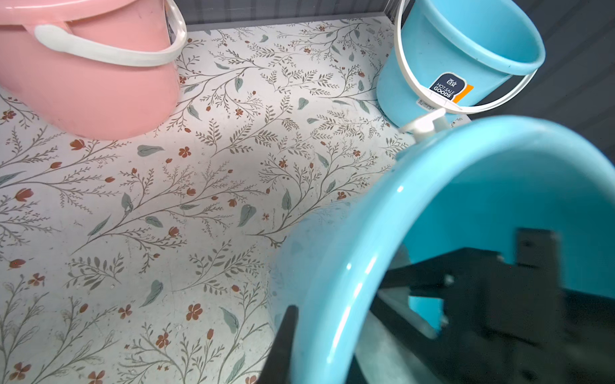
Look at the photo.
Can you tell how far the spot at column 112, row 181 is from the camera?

approx. 28.8 cm

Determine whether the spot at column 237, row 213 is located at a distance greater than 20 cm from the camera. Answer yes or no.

yes

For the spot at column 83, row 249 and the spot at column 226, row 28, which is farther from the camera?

the spot at column 226, row 28

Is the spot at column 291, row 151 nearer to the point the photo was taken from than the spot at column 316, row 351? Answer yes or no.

no

